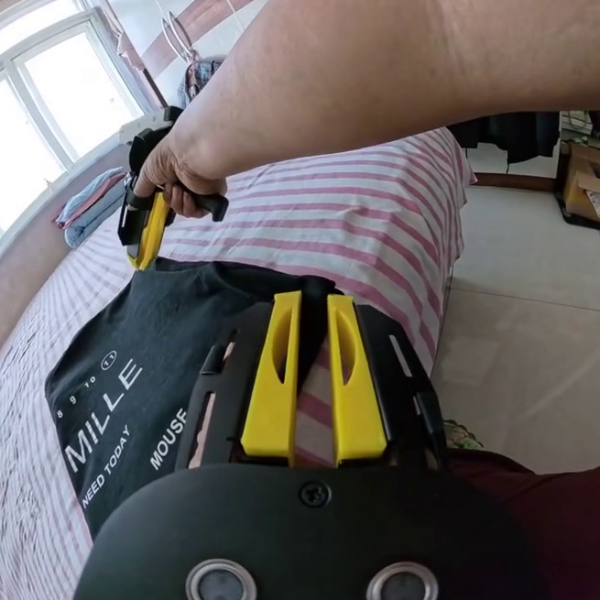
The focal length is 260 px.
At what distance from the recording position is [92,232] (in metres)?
1.689

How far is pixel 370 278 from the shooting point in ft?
1.125

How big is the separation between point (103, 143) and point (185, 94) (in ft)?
4.347

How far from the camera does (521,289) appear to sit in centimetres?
106.8

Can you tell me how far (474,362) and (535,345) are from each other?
332 millimetres

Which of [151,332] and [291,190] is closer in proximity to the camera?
[151,332]

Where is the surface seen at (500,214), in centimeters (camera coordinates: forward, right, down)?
(139.1, 137.7, -58.0)

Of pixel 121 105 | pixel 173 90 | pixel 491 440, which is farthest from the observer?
pixel 121 105

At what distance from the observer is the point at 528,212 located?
51.23 inches

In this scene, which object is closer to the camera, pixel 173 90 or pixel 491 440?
pixel 491 440

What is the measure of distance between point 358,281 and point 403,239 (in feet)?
0.422

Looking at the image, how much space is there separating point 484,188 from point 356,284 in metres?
2.034

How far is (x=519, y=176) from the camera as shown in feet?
4.464

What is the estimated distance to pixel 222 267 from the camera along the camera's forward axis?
0.363 metres

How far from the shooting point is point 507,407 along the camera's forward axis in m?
0.822

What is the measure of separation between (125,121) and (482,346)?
428.4cm

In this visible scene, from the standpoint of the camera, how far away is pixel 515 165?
1322 millimetres

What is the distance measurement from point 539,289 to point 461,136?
100.5 centimetres

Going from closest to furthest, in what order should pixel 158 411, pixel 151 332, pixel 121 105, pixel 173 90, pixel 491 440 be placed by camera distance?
pixel 158 411 → pixel 151 332 → pixel 491 440 → pixel 173 90 → pixel 121 105

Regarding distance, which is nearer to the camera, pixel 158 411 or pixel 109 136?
pixel 158 411

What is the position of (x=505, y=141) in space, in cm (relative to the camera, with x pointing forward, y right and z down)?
(105.6, 121.9, -93.9)

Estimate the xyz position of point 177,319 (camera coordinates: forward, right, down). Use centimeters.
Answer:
(37.3, -19.0, 3.0)

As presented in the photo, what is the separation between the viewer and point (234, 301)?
0.325 meters
